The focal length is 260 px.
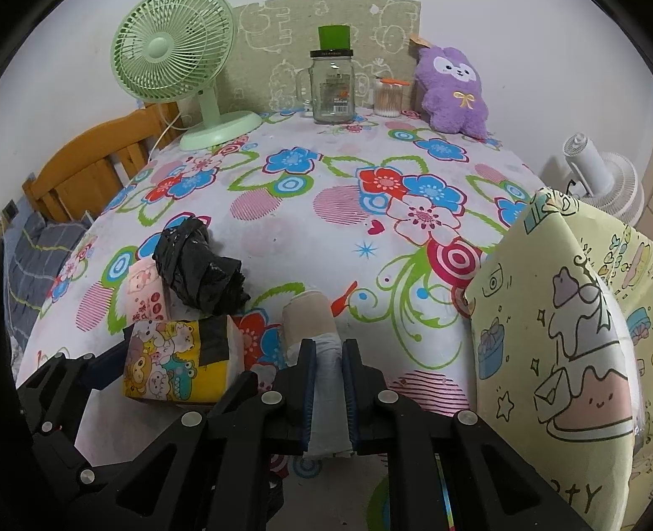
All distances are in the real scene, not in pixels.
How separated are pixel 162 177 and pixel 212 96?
18.9cm

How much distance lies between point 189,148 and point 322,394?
0.467 meters

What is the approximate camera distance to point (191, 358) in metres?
0.118

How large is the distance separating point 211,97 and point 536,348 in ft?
1.801

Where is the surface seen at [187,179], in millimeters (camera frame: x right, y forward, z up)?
(-194, 310, 124)

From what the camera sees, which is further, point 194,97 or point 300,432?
point 194,97

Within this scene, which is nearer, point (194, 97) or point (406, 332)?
point (406, 332)

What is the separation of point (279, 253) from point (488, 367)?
16.2 centimetres

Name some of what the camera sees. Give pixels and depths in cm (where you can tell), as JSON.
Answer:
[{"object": "floral-clothed table", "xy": [329, 204], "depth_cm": 23.7}, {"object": "wooden headboard", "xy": [91, 162]}, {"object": "pale wall", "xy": [538, 58]}]

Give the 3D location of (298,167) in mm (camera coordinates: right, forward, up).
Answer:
(-33, 294, 118)

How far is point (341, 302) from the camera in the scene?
16.5 centimetres

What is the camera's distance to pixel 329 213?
22.7 centimetres

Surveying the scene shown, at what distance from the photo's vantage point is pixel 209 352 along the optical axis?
4.75 inches

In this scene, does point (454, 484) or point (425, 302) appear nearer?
point (454, 484)

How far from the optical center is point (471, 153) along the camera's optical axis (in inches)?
12.96

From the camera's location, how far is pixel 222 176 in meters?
0.299

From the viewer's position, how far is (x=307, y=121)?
43.2 centimetres

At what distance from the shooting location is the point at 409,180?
0.266 meters
